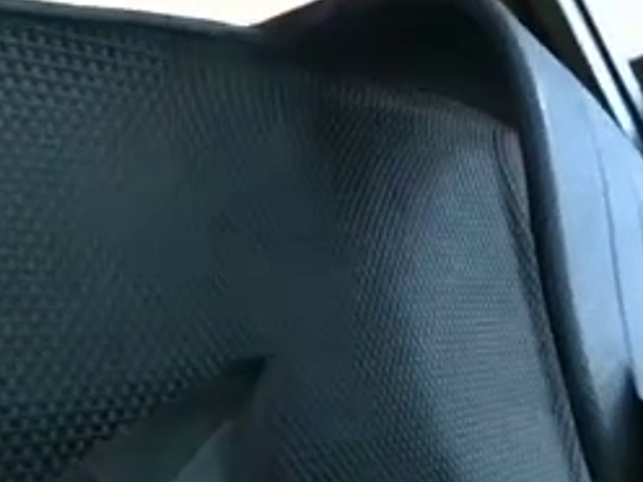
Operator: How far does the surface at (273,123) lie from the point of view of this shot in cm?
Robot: Approx. 11.5 cm.
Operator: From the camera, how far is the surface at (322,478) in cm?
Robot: Approx. 10.8 cm.
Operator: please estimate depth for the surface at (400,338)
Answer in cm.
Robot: Approx. 11.3 cm.
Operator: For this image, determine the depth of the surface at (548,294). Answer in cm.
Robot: Approx. 9.7 cm.
